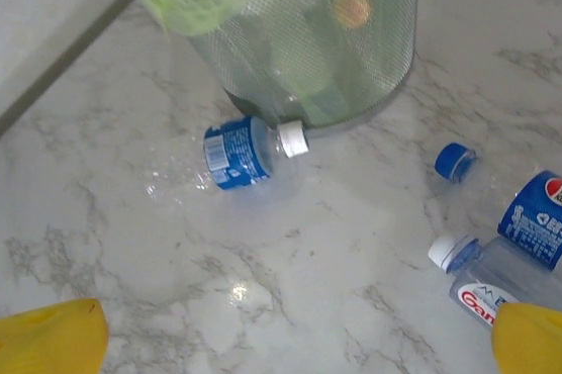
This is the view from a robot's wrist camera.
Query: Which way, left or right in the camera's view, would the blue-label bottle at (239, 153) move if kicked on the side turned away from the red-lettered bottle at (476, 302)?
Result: Right.
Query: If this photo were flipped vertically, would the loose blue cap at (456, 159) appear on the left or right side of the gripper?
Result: Right.
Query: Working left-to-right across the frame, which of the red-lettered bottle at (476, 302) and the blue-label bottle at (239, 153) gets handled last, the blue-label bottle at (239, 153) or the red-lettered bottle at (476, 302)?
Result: The red-lettered bottle.
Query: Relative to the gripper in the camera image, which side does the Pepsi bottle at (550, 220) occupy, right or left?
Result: Right.
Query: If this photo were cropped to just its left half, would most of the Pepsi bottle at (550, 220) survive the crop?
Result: No.
